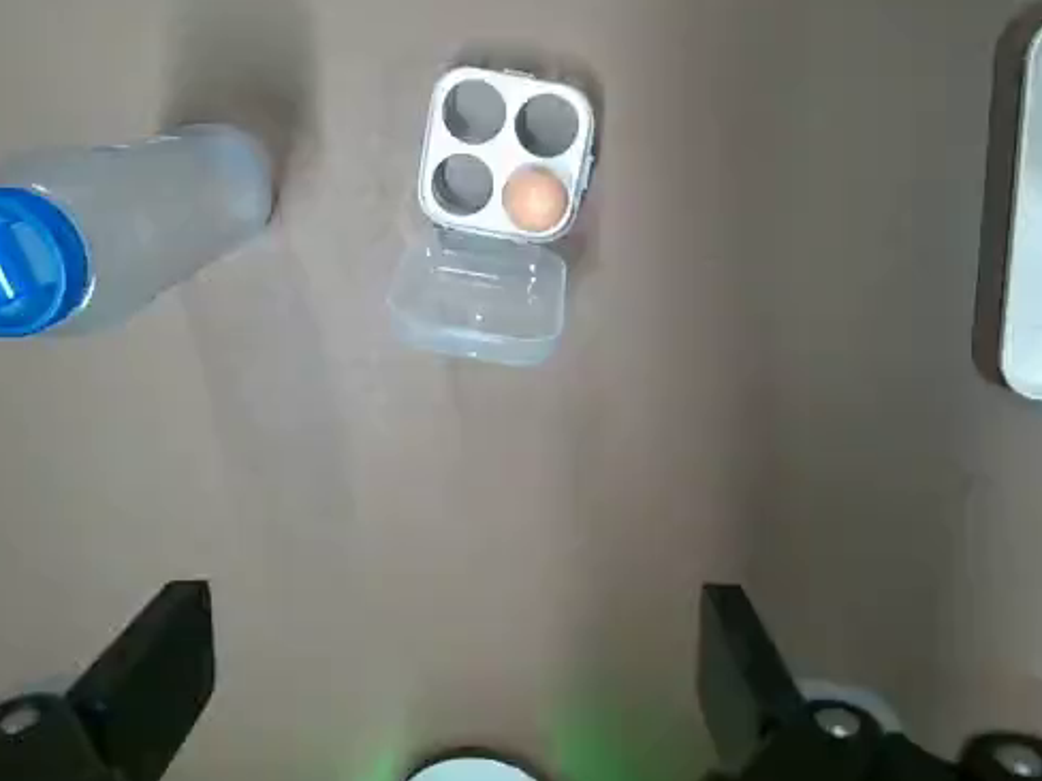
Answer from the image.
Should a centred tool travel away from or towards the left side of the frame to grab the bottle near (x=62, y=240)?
Towards
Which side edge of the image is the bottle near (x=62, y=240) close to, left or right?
Left
